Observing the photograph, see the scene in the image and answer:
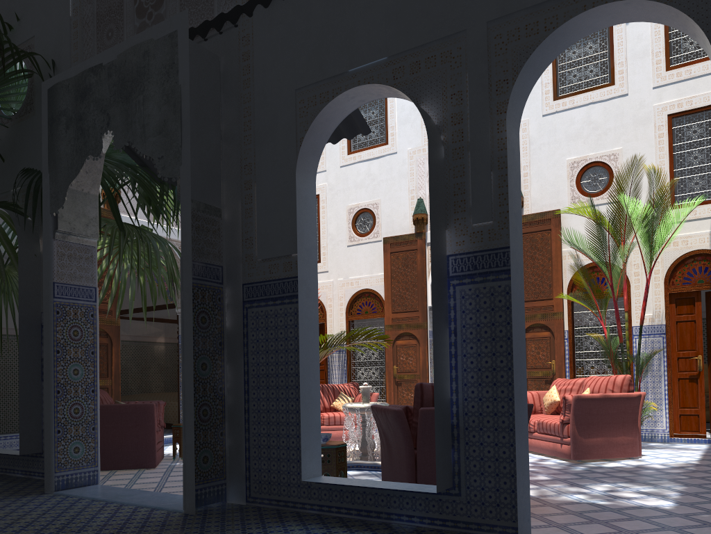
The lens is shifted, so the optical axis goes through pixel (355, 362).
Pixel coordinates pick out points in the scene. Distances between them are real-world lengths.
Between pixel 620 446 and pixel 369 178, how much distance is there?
4.88 m

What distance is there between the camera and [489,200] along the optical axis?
92.9 inches

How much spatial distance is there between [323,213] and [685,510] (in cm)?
647

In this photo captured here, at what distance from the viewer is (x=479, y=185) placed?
2381 millimetres

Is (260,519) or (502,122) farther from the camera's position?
(260,519)

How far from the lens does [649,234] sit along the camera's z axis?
539cm

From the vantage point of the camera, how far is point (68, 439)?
3545mm

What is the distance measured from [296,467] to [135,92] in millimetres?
2056

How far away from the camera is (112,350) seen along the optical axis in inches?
249

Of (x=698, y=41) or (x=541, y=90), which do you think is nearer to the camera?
(x=698, y=41)

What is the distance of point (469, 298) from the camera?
94.7 inches

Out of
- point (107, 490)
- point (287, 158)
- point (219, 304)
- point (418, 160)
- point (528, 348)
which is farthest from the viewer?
point (418, 160)

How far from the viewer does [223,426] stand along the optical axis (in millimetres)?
3108

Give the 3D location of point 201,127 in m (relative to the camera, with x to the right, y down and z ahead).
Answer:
(-0.77, -1.18, 3.05)

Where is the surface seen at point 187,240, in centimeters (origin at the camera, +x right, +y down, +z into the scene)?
(-80, -58, 288)

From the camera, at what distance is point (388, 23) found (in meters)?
2.61

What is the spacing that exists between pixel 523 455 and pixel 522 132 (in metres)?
5.78

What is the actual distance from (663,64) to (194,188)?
553 centimetres

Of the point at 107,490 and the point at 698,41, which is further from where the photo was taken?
the point at 107,490

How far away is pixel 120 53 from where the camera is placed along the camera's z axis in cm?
317

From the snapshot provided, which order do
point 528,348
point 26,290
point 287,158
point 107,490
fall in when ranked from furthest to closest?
1. point 528,348
2. point 26,290
3. point 107,490
4. point 287,158

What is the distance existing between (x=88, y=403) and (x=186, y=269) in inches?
51.8

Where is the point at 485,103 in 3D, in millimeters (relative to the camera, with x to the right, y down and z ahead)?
(508, -1010, 2372)
